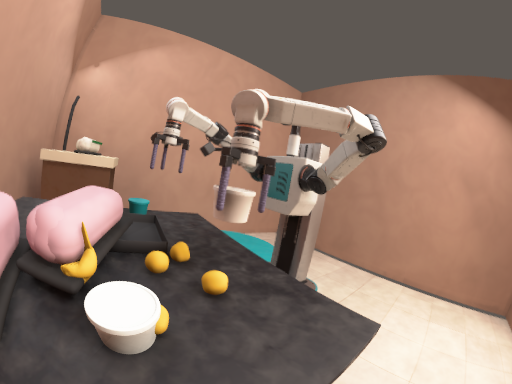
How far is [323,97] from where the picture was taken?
293.0 centimetres

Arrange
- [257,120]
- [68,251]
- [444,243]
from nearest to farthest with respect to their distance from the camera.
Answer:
[68,251] < [257,120] < [444,243]

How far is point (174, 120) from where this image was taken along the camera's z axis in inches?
27.23

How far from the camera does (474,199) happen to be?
117.0 centimetres

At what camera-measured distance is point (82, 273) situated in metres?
0.214

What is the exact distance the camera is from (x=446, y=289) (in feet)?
4.161

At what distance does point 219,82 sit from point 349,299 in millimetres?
2903

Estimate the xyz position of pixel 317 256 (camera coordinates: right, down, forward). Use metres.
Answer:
(0.819, 0.859, 2.476)

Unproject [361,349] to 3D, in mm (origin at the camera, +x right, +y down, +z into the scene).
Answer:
(178, 266, 229)

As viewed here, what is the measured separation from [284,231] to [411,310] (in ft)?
4.709

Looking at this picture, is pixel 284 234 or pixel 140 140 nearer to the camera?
pixel 284 234

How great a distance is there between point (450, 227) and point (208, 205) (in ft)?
9.792

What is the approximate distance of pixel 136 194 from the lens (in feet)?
6.637

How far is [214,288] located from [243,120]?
36.1cm

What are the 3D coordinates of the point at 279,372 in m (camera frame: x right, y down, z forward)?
(0.032, 0.243, 0.189)

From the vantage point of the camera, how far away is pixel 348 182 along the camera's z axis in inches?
99.12

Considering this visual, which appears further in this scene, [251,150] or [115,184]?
[115,184]

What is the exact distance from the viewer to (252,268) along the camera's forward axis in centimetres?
52.7

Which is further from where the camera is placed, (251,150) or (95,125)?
(95,125)

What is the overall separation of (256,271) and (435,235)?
221.6cm

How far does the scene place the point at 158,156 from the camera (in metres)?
2.116

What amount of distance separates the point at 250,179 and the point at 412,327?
8.800 feet

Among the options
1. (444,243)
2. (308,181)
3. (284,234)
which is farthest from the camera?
(444,243)
